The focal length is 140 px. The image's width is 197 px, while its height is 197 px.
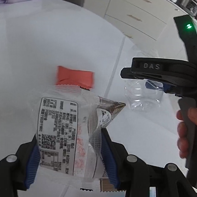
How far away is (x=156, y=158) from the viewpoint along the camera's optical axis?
0.858 feet

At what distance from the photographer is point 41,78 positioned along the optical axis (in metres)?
0.267

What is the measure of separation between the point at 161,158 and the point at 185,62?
218 millimetres

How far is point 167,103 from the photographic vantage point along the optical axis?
36.9 centimetres

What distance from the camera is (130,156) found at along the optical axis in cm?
8.2

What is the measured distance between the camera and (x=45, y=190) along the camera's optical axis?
0.535 ft

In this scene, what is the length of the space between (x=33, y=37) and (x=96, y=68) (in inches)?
7.81

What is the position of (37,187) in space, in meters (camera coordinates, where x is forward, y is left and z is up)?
(0.161, 0.082, -0.133)

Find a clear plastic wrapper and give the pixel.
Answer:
(64, 133)

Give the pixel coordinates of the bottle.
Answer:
(144, 97)

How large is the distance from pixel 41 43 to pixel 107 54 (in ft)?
0.600

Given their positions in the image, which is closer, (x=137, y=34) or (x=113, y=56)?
(x=113, y=56)

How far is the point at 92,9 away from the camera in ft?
5.419

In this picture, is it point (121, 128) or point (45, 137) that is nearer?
point (45, 137)

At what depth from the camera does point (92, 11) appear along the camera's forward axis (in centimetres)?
167.7

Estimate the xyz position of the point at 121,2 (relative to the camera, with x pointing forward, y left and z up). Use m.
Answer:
(1.484, -0.359, 1.216)

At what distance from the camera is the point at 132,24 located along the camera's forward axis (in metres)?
1.684

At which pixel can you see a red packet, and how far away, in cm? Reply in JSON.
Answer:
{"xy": [75, 77], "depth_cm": 26.8}

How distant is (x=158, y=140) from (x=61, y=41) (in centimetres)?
35.3

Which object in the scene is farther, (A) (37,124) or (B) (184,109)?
(B) (184,109)
